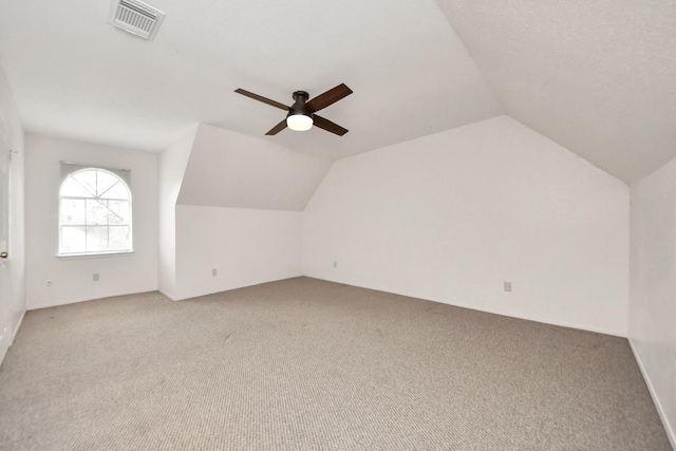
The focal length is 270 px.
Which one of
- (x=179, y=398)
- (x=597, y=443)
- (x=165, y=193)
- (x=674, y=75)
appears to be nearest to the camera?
(x=674, y=75)

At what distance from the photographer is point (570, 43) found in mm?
1225

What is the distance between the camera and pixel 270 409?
163cm

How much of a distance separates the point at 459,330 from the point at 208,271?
3715mm

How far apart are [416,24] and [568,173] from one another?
2.48 metres

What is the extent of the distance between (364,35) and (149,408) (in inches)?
110

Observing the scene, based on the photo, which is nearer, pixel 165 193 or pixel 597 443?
pixel 597 443

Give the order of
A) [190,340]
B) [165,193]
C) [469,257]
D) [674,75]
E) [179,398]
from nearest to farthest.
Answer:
[674,75] < [179,398] < [190,340] < [469,257] < [165,193]

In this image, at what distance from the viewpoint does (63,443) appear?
1.38m

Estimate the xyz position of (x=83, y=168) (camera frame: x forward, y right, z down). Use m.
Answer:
(3.91, -3.72, -0.83)

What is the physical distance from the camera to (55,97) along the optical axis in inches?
102

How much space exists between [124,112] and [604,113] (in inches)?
167

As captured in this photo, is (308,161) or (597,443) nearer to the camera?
(597,443)

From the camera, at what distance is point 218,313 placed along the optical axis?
339cm

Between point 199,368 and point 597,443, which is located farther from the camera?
point 199,368

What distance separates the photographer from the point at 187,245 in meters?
4.06

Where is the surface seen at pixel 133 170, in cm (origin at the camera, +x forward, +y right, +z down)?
(431, -330, -89)

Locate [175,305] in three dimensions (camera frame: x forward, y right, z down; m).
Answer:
(3.68, -2.24, 1.11)

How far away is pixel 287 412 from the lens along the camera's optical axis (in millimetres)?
1609

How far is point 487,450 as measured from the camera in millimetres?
1350

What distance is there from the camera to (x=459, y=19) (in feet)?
5.38

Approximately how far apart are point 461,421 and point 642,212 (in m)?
2.30

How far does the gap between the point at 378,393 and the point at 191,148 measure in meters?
3.50
